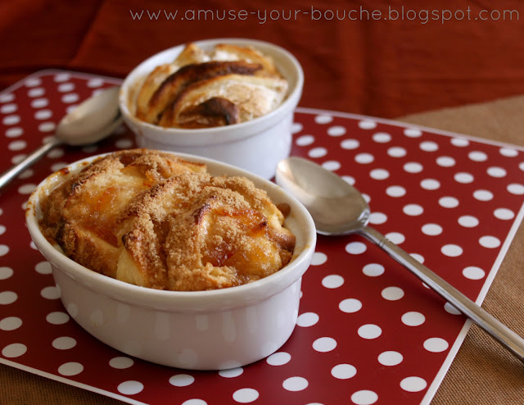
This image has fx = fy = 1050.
The photo places the white ramekin at pixel (186, 313) at a depth of 15.3 in.
The photo places the second silver spoon at pixel (354, 219) at a depth of 18.7 in.
The photo places pixel (357, 238) at a depth of 18.9 in.
The photo places pixel (376, 34) at a depth of 27.3 in.
The photo places pixel (262, 138) at a depth of 20.3 in.
The photo places pixel (149, 266) at a depth of 15.6 in.
From the white ramekin at pixel (186, 313) to the second silver spoon at pixel (354, 219) it is 4.6 in.
